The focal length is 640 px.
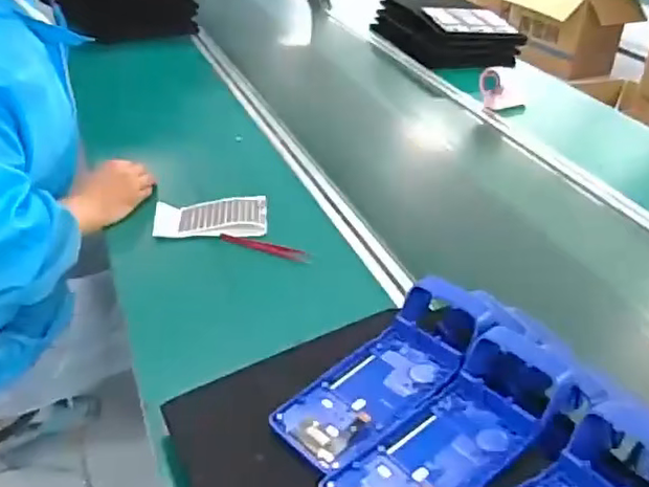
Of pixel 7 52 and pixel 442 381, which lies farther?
pixel 7 52

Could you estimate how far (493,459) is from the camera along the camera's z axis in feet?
1.677

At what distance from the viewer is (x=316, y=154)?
7.059ft

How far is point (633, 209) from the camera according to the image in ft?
3.316

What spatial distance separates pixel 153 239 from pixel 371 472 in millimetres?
469

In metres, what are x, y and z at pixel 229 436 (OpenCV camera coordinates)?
(-0.079, 0.159, 0.561)

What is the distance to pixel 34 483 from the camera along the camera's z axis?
55.90 inches

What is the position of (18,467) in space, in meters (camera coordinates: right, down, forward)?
(-0.654, 0.472, 1.444)

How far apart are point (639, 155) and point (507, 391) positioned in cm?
155.8

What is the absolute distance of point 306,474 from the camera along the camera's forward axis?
512 mm

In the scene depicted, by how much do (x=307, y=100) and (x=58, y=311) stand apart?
1319 mm

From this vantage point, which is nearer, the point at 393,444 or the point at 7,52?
the point at 393,444

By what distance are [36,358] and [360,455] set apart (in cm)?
58.8

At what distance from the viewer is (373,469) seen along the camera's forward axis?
0.512 m

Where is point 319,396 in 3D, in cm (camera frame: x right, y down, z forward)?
(-0.3, 13.1, 58.0)

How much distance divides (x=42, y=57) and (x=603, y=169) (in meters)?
1.780

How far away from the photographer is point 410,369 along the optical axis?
603 millimetres

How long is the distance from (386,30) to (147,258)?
3.818ft

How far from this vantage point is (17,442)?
4.859 feet

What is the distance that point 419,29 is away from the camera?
63.85 inches
